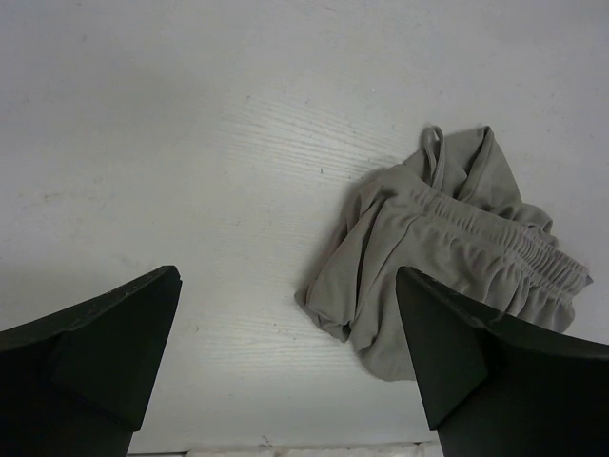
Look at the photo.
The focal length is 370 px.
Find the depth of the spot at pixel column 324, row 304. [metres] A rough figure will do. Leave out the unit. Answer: 0.34
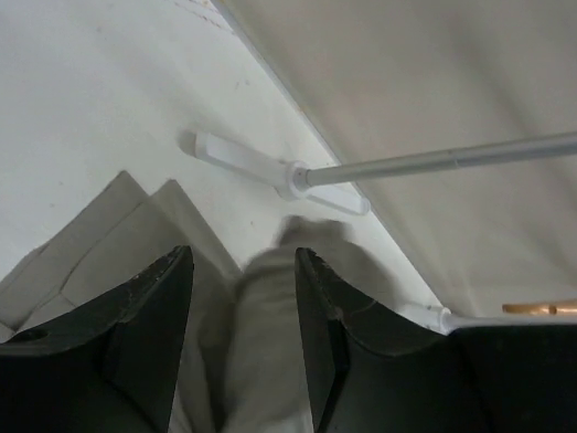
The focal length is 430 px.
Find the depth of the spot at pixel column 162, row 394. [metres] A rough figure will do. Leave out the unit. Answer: 0.11
